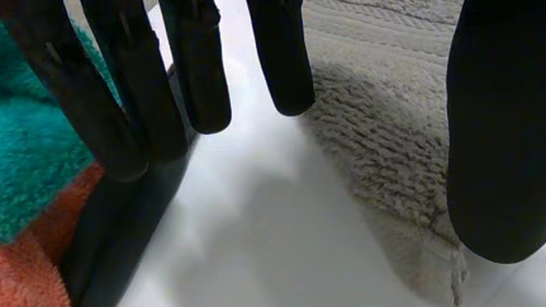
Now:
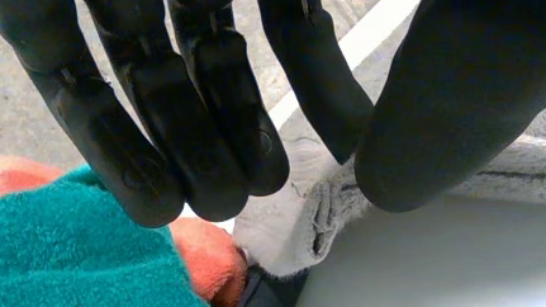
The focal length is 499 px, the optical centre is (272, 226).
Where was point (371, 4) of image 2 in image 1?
out of view
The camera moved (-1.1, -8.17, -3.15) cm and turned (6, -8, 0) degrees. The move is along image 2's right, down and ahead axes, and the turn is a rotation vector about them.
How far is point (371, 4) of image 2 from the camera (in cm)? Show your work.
Match in image 1: out of view, so can't triangulate
Depth ≈ 63.0 cm
